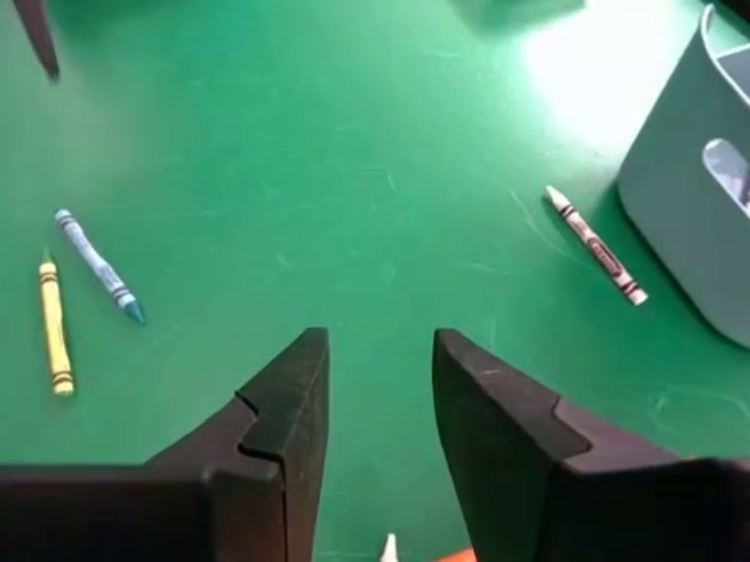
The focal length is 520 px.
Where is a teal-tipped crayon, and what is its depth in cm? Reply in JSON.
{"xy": [105, 272], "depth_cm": 29.5}
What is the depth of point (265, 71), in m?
0.380
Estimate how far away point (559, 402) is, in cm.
7.5
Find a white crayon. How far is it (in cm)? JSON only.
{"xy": [622, 278], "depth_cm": 31.3}
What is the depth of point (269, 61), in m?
0.384
